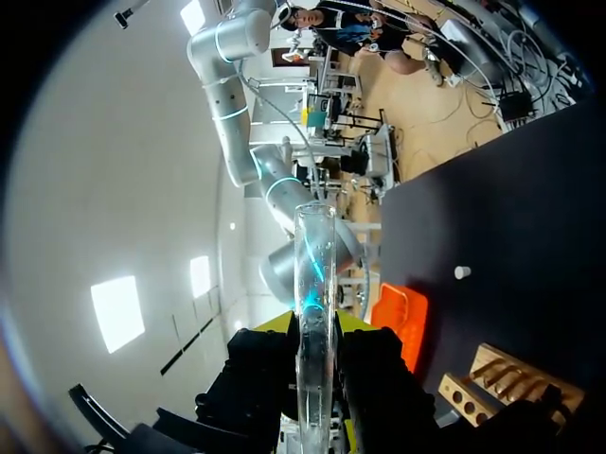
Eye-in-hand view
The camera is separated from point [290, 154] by 6.5 feet.
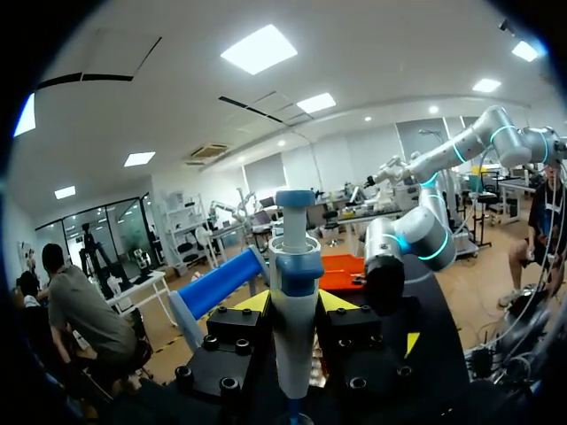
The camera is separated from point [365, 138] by 15.4 feet.
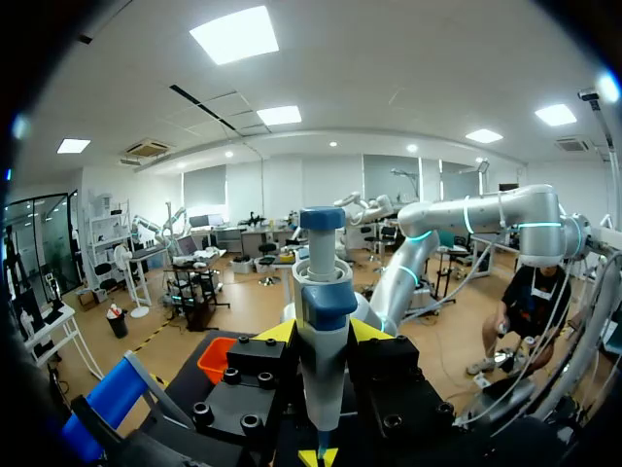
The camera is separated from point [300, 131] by 11.0 feet.
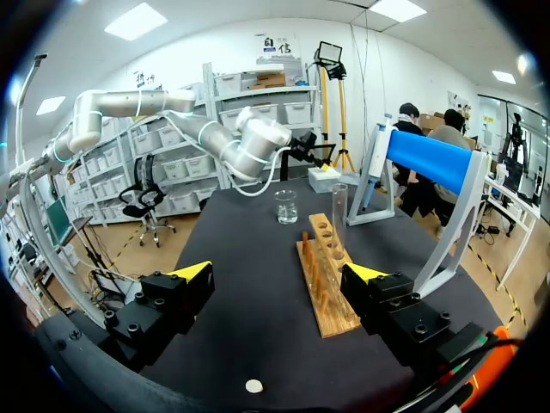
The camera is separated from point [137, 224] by 6.9 feet.
